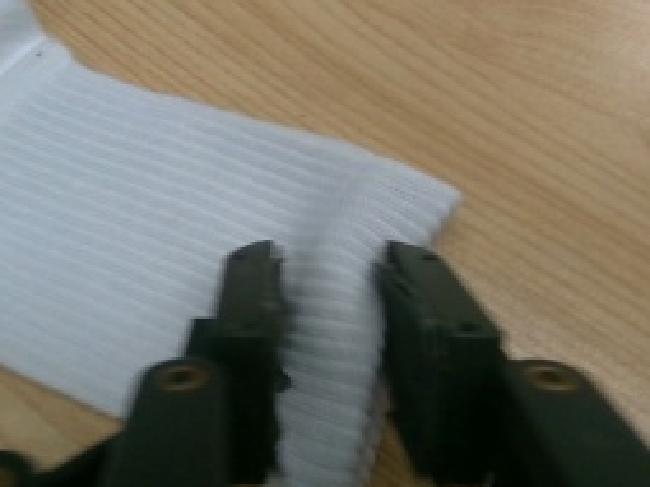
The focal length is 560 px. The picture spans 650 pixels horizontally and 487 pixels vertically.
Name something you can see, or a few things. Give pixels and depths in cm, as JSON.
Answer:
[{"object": "cuff", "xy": [98, 220], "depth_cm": 11.0}]

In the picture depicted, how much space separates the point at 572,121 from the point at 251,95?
0.076 metres

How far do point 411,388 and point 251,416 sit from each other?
0.92 inches

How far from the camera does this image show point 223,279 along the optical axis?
8.5 centimetres

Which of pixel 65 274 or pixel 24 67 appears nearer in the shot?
pixel 65 274

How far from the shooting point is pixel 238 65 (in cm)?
14.0

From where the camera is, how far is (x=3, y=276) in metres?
0.116

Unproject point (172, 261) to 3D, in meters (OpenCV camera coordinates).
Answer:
(-0.028, 0.003, 0.099)

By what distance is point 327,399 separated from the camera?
87 mm

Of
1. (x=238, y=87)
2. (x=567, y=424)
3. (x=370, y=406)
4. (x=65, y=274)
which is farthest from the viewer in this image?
(x=238, y=87)

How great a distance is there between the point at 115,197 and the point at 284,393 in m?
0.052

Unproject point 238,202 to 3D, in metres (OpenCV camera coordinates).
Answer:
(-0.017, -0.008, 0.105)

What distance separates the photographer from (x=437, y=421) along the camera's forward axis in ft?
0.241

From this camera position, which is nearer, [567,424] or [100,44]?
[567,424]

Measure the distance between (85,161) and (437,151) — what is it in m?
0.080

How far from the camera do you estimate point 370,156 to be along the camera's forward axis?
4.54 inches

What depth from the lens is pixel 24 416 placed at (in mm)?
106

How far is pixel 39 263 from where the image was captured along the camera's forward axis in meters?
0.117
